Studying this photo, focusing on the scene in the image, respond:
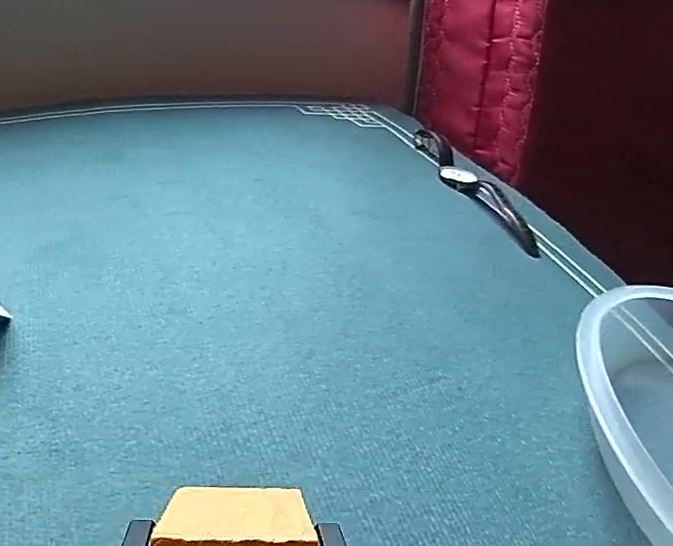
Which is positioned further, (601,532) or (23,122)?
(23,122)

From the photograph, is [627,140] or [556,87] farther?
[627,140]

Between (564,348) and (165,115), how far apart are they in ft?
1.217

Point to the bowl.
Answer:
(644, 425)

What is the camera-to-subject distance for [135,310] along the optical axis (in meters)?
0.256

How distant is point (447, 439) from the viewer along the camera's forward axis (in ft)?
0.738

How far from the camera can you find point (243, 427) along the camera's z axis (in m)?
0.209

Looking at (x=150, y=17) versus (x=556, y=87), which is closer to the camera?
(x=556, y=87)

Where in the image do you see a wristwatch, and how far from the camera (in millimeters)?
(471, 182), 452 millimeters

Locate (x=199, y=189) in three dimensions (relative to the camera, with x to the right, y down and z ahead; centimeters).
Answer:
(-8.6, -5.5, 37.2)

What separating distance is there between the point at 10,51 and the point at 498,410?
0.513 meters

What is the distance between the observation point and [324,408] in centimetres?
22.6

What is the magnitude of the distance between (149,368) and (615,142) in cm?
45.2

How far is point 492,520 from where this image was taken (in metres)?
0.194

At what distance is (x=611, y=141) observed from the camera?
1.597 feet

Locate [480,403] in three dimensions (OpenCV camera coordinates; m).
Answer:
(0.063, 0.054, 0.248)

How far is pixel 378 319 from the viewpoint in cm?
28.4

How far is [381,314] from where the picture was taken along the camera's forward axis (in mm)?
288

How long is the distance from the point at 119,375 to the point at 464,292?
0.191m
